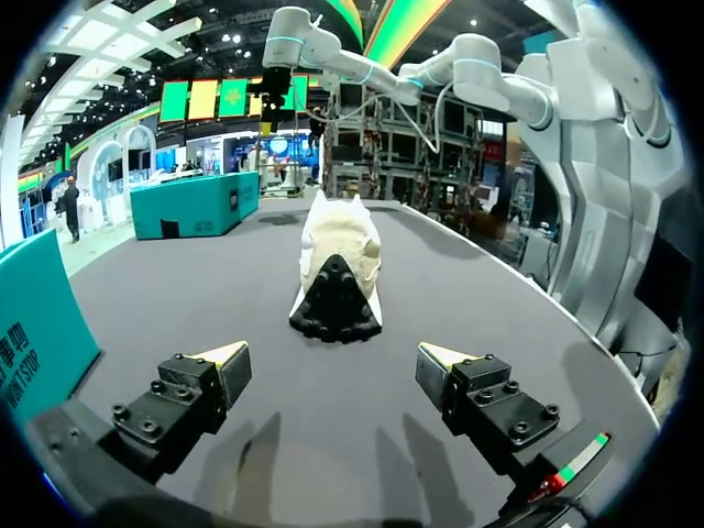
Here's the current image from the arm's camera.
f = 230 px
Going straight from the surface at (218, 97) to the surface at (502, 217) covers 22.1 ft.
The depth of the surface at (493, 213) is 9.8 ft.
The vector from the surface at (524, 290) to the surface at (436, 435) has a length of 1.0 ft.
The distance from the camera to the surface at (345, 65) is 1.7 ft.
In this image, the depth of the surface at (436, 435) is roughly 0.4 ft.
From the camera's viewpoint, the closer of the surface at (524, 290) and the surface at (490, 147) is the surface at (524, 290).
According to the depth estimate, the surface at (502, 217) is 9.5 ft from the camera.
